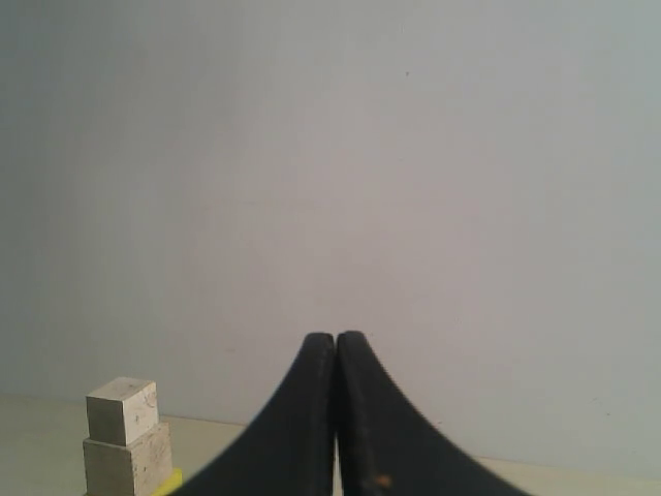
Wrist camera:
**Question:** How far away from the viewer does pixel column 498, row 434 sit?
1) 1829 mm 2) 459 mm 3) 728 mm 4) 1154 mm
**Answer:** 3

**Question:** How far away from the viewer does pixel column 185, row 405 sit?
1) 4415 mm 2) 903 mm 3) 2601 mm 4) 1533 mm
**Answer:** 2

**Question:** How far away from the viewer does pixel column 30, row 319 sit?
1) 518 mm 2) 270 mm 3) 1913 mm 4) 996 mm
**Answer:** 4

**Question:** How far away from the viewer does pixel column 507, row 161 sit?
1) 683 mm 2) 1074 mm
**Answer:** 1

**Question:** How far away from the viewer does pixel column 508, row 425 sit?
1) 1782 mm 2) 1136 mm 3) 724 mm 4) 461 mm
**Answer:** 3

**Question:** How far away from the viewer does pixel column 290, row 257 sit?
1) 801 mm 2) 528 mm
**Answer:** 1

